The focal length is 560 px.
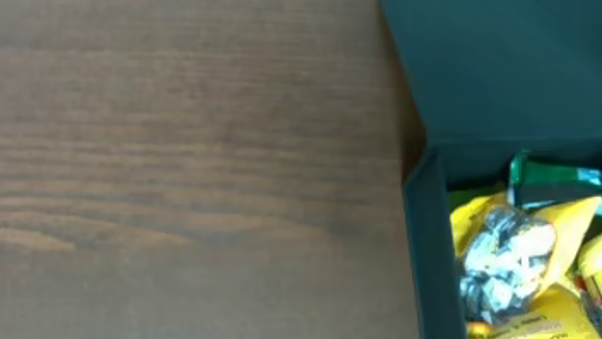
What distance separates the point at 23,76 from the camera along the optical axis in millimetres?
405

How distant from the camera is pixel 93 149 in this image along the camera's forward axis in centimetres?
38.9

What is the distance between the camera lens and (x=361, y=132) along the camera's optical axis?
1.306ft

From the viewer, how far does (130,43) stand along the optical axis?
0.416m

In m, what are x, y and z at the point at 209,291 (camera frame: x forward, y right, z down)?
(0.360, -0.057, 0.078)

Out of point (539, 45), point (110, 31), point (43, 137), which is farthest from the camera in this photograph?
point (110, 31)

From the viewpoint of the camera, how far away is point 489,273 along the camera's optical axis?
310mm

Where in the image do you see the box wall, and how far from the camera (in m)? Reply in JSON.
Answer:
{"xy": [428, 305], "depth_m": 0.337}

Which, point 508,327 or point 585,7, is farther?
point 585,7

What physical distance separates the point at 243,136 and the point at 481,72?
0.544ft

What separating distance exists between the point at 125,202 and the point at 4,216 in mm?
74

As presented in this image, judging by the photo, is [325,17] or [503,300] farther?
[325,17]

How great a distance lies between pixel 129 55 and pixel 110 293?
6.58 inches

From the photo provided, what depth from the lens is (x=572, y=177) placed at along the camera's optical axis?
315mm

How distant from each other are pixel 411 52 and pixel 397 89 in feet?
0.182

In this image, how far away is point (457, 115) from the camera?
316 mm

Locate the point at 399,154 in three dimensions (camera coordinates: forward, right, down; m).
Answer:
(0.393, 0.071, -0.010)

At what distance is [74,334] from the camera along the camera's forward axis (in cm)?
35.0
